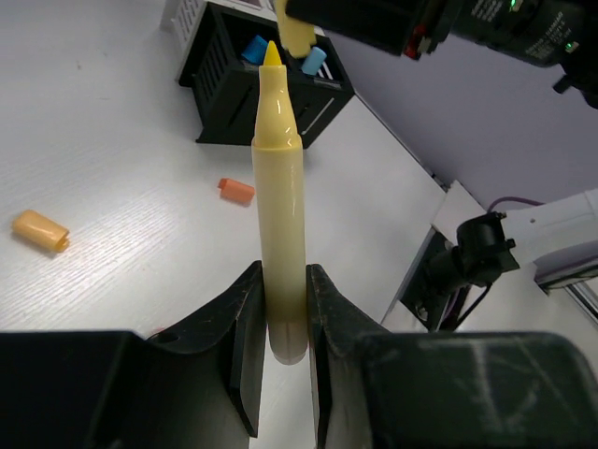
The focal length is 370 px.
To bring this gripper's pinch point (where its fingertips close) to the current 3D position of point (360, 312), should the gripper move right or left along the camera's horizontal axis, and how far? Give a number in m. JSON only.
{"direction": "right", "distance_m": 0.020}

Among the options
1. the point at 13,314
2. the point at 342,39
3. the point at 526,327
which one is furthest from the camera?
the point at 342,39

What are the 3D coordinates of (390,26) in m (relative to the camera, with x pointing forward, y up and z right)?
(0.229, 0.128, 0.056)

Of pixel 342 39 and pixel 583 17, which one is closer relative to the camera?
pixel 583 17

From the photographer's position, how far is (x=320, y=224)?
0.534m

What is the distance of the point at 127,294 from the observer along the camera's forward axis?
352 millimetres

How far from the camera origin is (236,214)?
0.462 metres

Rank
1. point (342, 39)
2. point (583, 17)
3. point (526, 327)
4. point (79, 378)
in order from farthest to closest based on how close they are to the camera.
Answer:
point (342, 39)
point (526, 327)
point (583, 17)
point (79, 378)

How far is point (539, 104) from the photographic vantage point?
0.652m

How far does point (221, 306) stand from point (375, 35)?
0.688ft

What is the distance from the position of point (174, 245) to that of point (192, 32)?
261 mm

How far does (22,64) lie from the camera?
15.78 inches

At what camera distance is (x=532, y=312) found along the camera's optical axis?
734mm

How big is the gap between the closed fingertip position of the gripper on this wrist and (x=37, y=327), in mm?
272

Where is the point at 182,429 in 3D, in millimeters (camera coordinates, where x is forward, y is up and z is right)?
(37, -20, -12)

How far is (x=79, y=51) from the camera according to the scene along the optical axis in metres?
0.447

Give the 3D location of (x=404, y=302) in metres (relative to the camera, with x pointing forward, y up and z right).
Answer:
(0.548, -0.109, 0.154)

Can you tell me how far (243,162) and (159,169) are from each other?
0.118 meters

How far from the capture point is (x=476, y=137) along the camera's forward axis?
737 millimetres

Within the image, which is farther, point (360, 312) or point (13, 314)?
point (13, 314)

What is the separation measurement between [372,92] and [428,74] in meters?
0.124

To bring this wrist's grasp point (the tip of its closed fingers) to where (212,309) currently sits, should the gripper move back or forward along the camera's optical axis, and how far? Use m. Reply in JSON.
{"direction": "back", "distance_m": 0.057}

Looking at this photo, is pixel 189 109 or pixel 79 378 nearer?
pixel 79 378

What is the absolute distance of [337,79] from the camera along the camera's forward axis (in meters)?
0.505

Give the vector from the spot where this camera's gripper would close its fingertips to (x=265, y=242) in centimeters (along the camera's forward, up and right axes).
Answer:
(-3.8, 1.2, -0.5)

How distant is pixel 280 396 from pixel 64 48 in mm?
479
